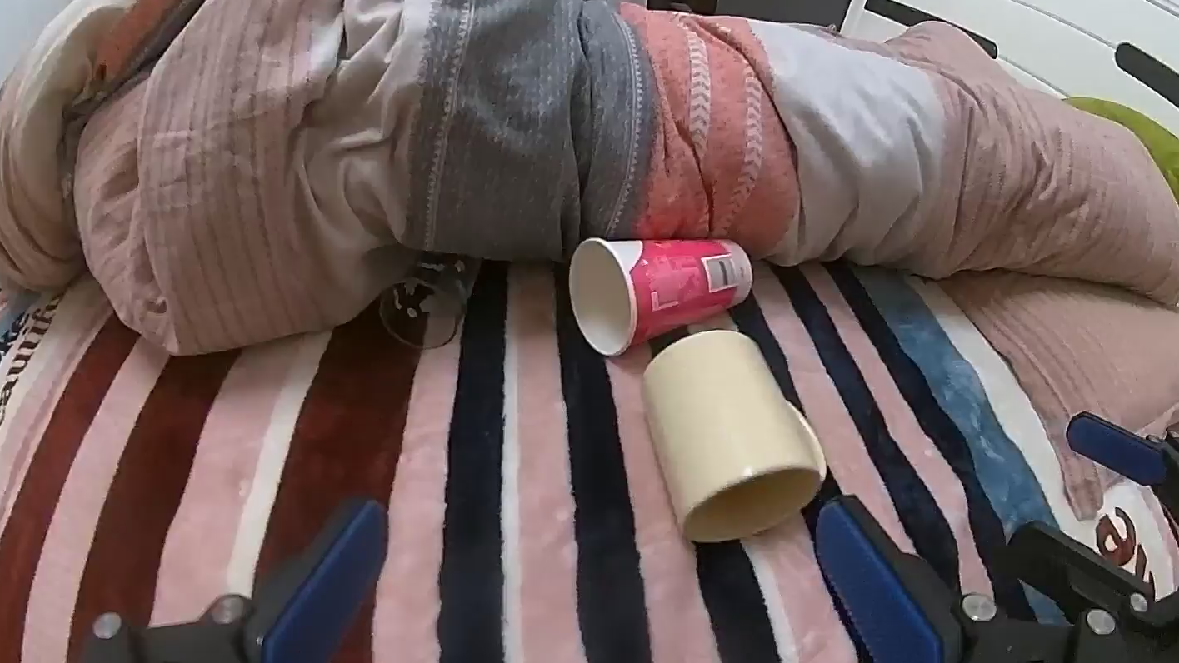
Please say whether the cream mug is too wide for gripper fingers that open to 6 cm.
yes
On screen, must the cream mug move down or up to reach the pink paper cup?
up
